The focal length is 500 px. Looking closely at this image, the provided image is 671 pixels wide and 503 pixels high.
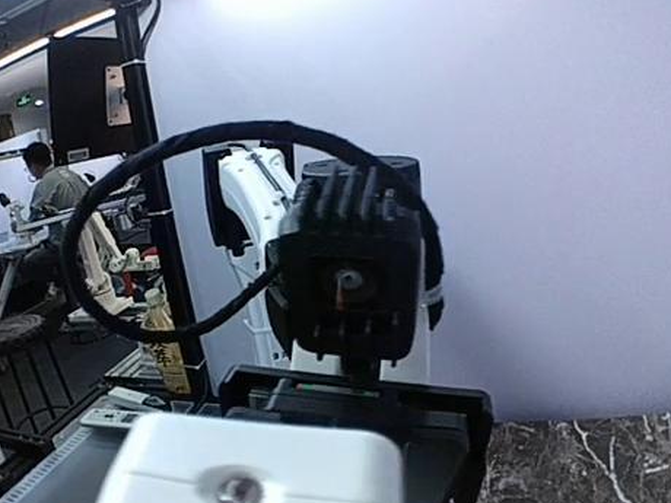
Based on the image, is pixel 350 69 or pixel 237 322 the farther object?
pixel 237 322

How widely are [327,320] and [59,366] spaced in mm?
2505

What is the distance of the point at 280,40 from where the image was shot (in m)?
0.68

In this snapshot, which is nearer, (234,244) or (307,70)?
(234,244)

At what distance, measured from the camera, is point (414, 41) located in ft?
2.12

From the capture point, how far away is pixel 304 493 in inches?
2.29

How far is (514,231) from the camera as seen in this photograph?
680 mm

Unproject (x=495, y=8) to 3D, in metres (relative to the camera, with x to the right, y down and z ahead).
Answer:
(0.224, -0.332, 0.610)

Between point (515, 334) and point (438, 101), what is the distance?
35.3 cm

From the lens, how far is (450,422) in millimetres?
157

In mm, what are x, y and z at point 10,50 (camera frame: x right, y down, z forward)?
(-2889, -1923, 3648)

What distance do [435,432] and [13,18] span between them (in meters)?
4.74

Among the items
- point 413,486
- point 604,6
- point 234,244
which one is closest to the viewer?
point 413,486

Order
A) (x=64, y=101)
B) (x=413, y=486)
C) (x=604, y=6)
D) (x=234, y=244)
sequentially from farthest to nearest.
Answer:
(x=64, y=101) > (x=604, y=6) > (x=234, y=244) > (x=413, y=486)

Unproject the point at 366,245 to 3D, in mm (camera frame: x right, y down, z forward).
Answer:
(8, -1, 120)

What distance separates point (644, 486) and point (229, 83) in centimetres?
81.0

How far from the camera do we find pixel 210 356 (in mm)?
849

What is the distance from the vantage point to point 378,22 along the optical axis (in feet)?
2.13

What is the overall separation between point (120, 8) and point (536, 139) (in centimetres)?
65.6

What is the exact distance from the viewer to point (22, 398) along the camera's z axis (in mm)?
1871

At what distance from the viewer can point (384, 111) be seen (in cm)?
68.1

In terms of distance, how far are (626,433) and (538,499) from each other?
0.658 ft

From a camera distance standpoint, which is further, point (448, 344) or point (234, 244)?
point (448, 344)
